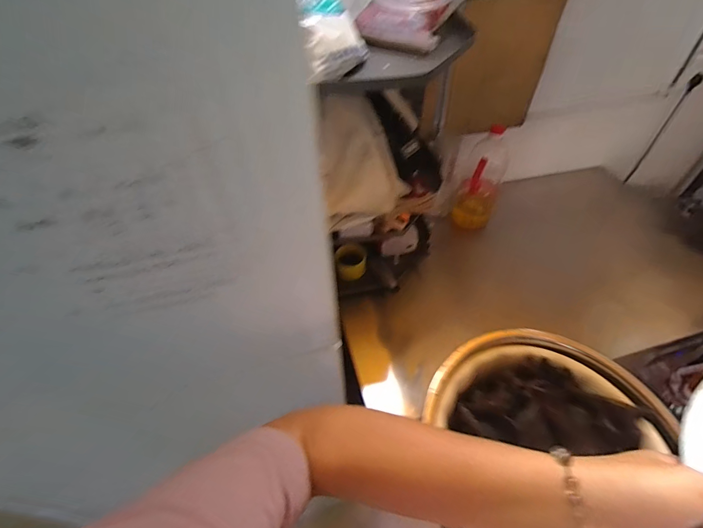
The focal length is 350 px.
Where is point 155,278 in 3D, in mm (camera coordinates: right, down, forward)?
(-148, 11, 263)

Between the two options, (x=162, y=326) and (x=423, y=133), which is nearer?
(x=162, y=326)

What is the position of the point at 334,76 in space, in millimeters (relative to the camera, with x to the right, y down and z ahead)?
(-22, -249, 464)

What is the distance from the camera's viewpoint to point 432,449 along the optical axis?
238 millimetres

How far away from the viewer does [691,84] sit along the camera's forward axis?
3.246 feet

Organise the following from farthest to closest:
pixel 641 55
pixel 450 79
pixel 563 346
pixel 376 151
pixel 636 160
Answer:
pixel 636 160 → pixel 641 55 → pixel 450 79 → pixel 376 151 → pixel 563 346

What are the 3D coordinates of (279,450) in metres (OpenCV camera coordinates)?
(-0.054, 0.138, 0.257)

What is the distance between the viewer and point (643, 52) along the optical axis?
2.978ft

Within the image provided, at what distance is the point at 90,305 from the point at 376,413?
0.227 metres

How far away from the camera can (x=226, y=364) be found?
36.1cm

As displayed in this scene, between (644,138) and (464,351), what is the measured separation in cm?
113.8

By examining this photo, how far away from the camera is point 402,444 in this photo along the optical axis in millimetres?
245

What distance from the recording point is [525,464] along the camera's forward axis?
0.220 metres

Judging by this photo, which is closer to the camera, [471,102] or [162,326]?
[162,326]

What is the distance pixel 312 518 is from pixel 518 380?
1.060 metres

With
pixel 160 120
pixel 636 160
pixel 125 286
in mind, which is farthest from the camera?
pixel 636 160

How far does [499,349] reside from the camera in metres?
0.497

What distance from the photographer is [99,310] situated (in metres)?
0.258

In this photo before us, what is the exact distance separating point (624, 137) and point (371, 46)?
1027 millimetres

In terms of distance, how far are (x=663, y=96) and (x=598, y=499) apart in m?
1.285

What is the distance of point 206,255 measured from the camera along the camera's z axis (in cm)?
26.1

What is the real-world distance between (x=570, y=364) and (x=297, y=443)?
1.386ft

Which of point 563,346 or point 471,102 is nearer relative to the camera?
point 563,346
